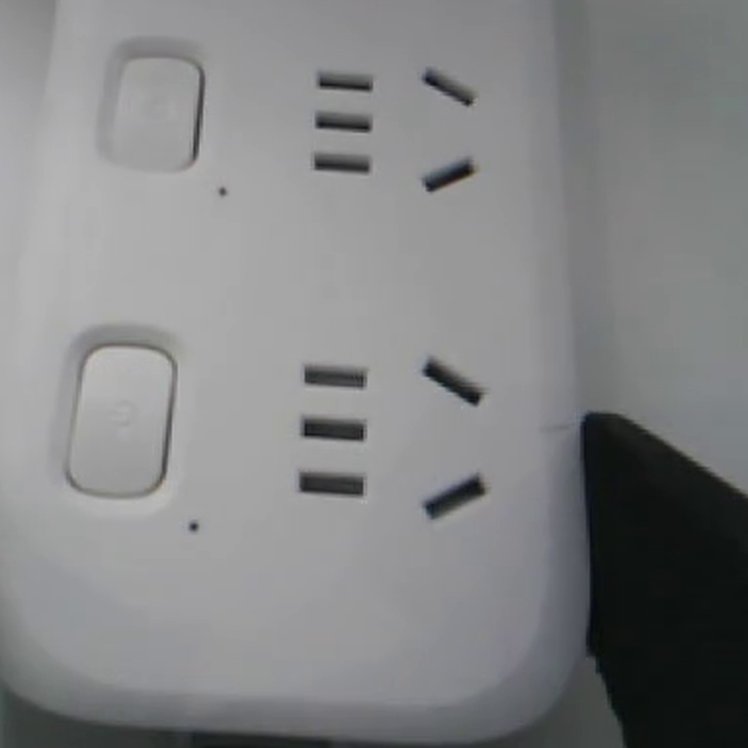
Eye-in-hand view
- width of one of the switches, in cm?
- 1.1 centimetres
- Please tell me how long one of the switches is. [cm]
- 1.7 centimetres
